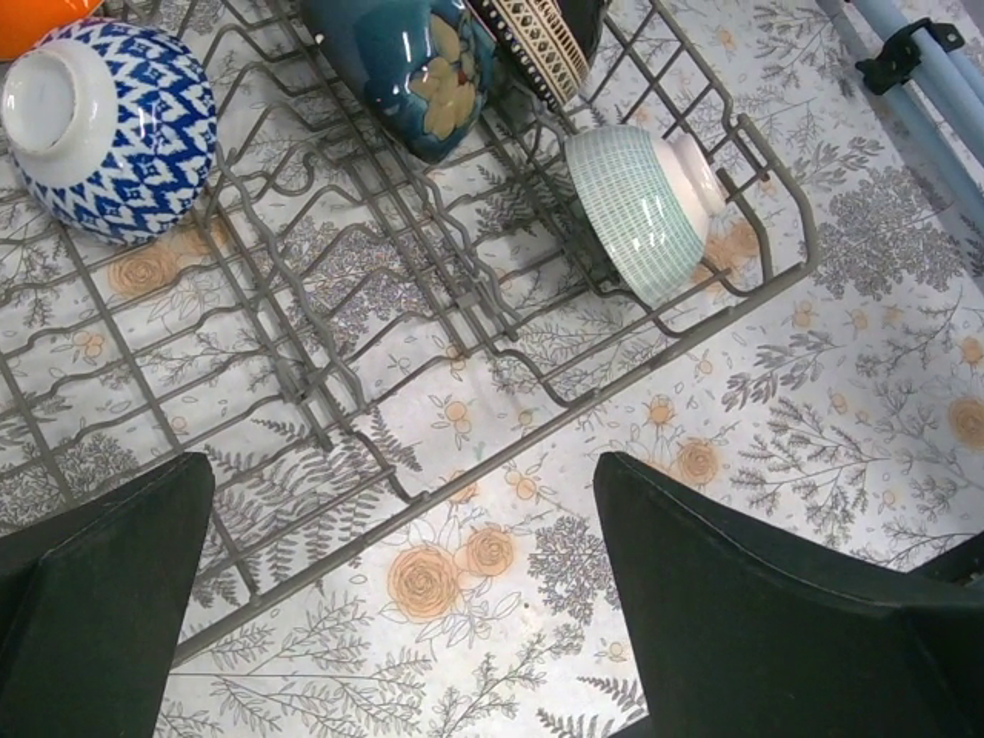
Question: Is the orange bowl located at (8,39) leftwards compared to the claw? Answer yes or no.
Answer: Yes.

Question: Along the line the hand is pointing, how far ahead of the fingertips does the orange bowl lie? Answer in inches. Use a full sentence.
Answer: Measured along the approach axis, the fingertips are short of the orange bowl by 11 in.

